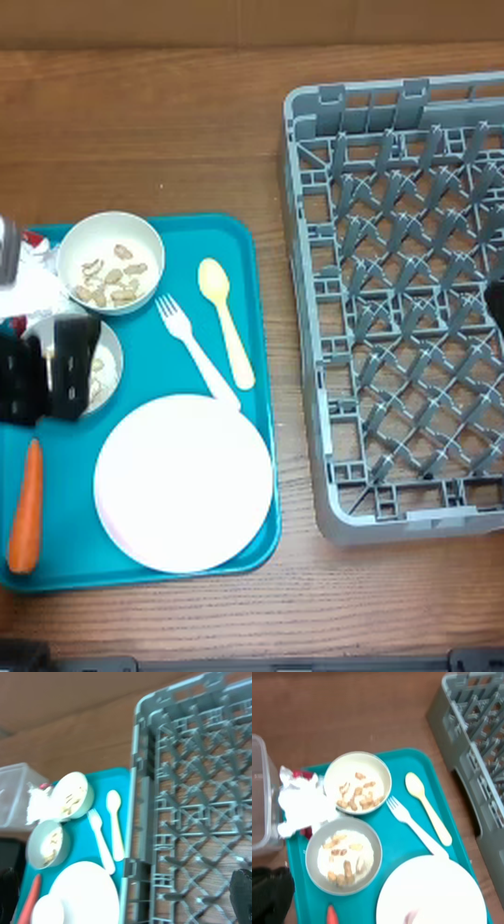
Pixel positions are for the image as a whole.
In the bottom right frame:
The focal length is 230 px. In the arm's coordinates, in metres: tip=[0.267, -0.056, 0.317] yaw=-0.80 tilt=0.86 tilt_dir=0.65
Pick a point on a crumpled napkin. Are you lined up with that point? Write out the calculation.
Crumpled napkin: pixel (303, 805)
Going straight down, the gripper lands at: (373, 889)
Offset right in the picture ≈ -0.123 m
Offset up in the picture ≈ 0.125 m
Picture right, in the arm's axes = (cos(yaw), sin(yaw)) = (cos(-0.80), sin(-0.80)) = (0.697, -0.717)
Picture up, in the arm's axes = (-sin(yaw), cos(yaw)) = (0.717, 0.697)
Move = offset right × picture right + offset up × picture up = -0.123 × (0.697, -0.717) + 0.125 × (0.717, 0.697) = (0.004, 0.175) m
Goal = tip + move = (0.267, -0.056) + (0.004, 0.175) = (0.271, 0.119) m
Length of the move = √(0.004² + 0.175²) = 0.175 m
Lined up (within 0.02 m)? 0.175 ≥ 0.02, so no
